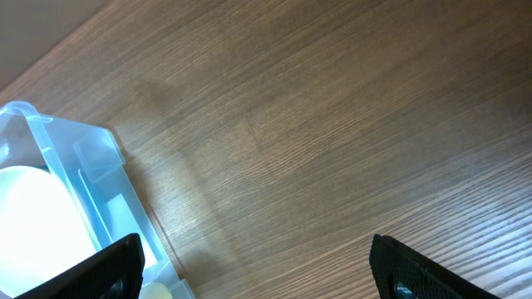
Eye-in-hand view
Query: Tell me the sideways offset of the container @ 60,145 relative to the end effector. No need to be exact.
Result: 10 in to the left
Query: Does the TCP fall short of the container @ 60,145 after 20 in along its heading? Reply YES or NO.
Result: NO
